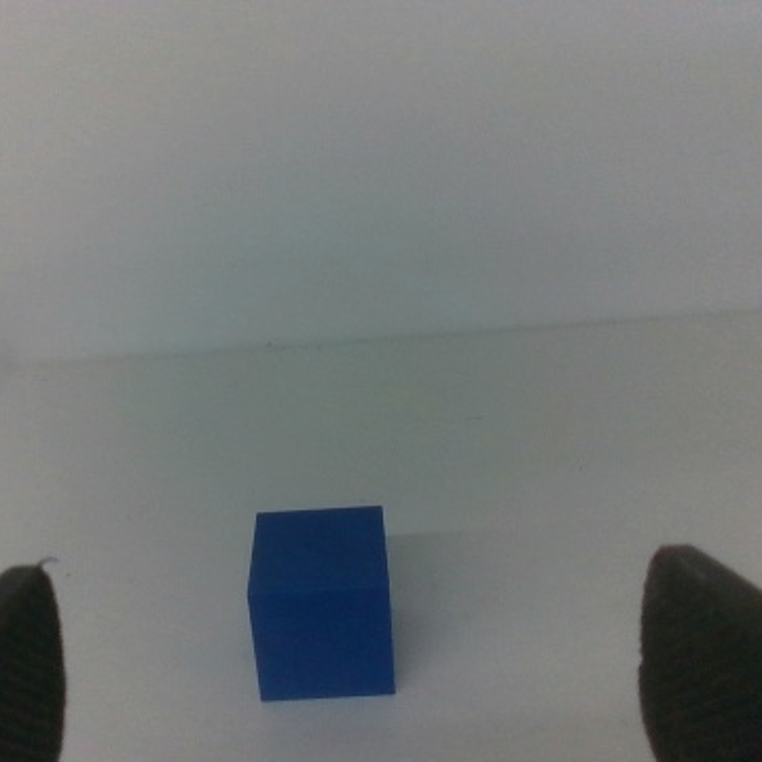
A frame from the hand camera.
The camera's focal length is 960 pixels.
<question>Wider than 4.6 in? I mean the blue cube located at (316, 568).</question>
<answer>No</answer>
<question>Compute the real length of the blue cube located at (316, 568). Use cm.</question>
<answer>6.9 cm</answer>
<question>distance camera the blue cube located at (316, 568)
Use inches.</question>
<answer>13.7 in</answer>
